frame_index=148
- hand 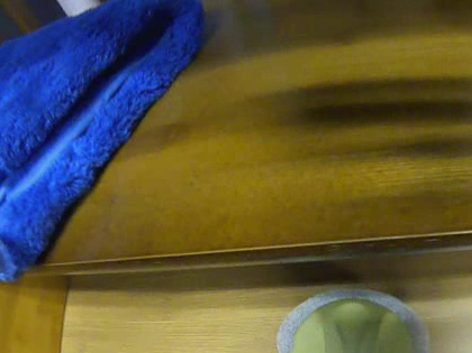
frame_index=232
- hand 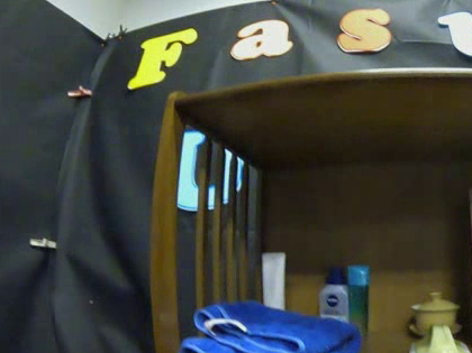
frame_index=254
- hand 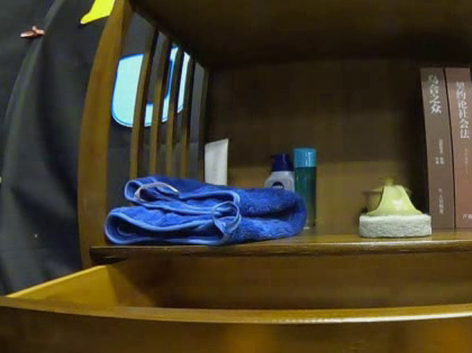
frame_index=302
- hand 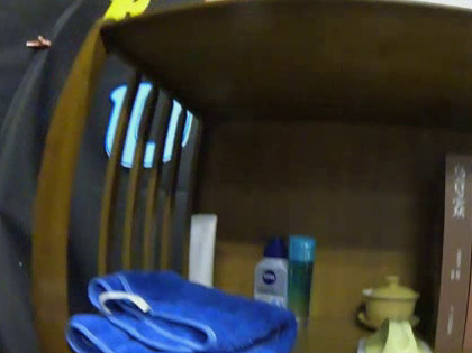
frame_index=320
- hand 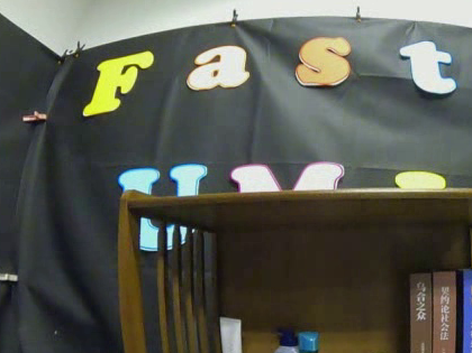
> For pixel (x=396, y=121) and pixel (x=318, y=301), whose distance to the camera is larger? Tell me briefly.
Pixel (x=396, y=121), I'd say.
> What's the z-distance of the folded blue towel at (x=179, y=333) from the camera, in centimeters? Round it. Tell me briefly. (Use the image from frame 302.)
About 28cm from the camera.
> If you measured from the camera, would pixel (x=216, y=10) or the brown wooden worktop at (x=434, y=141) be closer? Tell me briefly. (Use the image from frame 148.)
The brown wooden worktop at (x=434, y=141), I think.
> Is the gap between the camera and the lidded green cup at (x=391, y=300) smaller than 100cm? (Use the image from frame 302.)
Yes
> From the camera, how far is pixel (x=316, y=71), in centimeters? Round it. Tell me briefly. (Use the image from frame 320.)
That's 126cm.
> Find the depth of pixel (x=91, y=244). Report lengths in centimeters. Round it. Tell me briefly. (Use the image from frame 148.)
Roughly 14cm.
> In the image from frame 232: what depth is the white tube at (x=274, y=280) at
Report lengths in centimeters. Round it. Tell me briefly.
62cm or so.
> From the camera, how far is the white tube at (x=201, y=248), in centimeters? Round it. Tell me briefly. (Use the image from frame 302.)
Somewhere near 54cm.
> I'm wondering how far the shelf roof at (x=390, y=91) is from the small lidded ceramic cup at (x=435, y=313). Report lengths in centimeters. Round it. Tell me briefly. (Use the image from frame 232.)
approx 39cm
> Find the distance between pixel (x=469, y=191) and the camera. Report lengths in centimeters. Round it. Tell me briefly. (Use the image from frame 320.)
Approximately 35cm.
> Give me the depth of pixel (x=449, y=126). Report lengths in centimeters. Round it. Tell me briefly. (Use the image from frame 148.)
Around 10cm.
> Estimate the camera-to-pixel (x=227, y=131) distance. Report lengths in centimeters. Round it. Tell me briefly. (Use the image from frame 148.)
Close to 14cm.
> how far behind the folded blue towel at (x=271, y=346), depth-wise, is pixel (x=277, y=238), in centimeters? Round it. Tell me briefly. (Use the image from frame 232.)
About 36cm further away.
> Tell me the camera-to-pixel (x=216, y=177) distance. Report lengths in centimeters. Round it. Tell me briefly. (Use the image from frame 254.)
I'd say 63cm.
